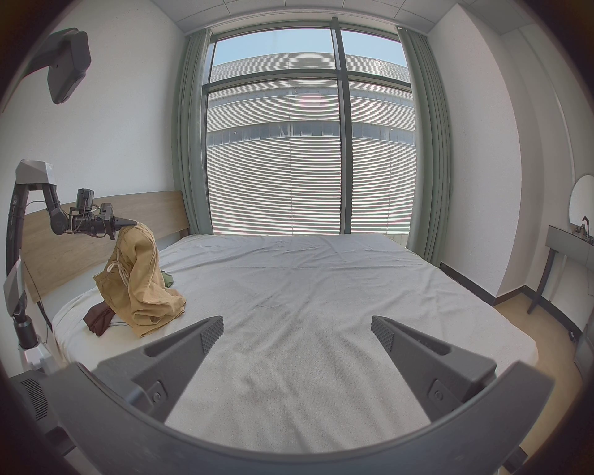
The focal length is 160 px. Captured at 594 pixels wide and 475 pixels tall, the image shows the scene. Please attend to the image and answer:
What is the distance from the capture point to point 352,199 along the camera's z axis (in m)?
1.43

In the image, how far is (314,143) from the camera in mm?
1409

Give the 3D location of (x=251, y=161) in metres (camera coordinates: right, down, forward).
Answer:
(-0.450, -0.751, 1.456)

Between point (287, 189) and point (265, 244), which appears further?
point (287, 189)

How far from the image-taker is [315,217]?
158.8 centimetres

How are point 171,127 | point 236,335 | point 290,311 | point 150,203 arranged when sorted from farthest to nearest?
point 171,127
point 150,203
point 290,311
point 236,335

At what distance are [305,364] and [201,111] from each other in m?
2.13

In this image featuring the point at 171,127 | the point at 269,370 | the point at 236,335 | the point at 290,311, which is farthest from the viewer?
the point at 171,127

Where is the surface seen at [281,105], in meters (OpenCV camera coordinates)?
(-0.153, -1.322, 1.314)

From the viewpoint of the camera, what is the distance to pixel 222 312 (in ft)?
1.63

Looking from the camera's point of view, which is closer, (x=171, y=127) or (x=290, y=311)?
(x=290, y=311)

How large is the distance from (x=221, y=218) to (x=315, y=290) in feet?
4.47

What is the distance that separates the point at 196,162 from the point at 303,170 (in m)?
1.04

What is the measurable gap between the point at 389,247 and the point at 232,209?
148.2 centimetres

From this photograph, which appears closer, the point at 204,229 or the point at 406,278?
the point at 406,278

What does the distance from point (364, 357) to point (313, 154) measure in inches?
61.62

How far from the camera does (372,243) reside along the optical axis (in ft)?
3.83

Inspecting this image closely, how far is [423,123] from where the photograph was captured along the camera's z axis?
42.14 inches

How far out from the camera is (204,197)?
4.674 feet

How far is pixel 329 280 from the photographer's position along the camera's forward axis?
701 millimetres

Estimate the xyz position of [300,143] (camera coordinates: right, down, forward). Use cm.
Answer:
(4.0, -90.8, 141.0)

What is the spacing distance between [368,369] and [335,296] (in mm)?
308

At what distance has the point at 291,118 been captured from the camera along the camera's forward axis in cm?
135.0
